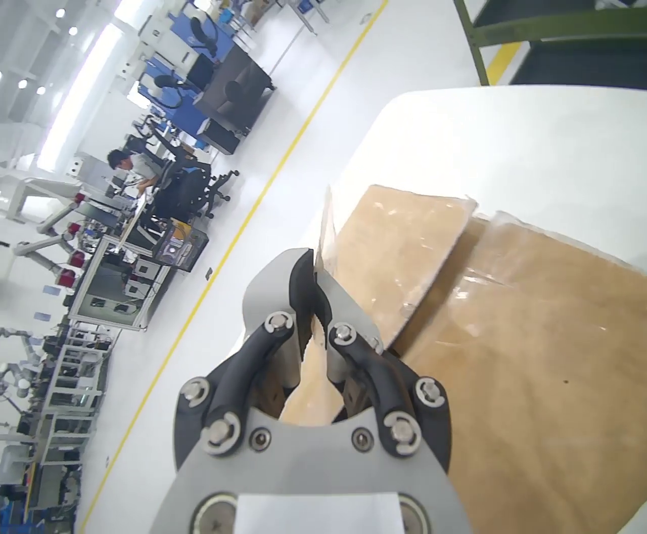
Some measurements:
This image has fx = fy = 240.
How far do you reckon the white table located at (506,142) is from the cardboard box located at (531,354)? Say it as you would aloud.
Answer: Thirty-four centimetres
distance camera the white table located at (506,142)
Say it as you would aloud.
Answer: Thirty-two centimetres
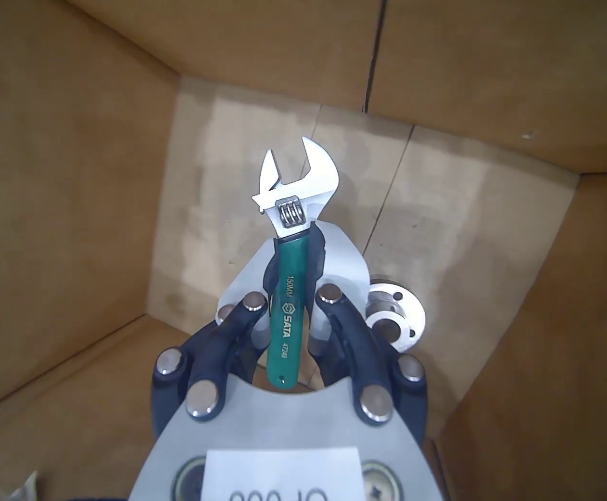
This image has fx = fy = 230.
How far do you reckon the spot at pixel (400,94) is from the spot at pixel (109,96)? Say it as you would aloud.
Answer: Seventeen centimetres
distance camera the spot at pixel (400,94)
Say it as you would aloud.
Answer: Twelve centimetres
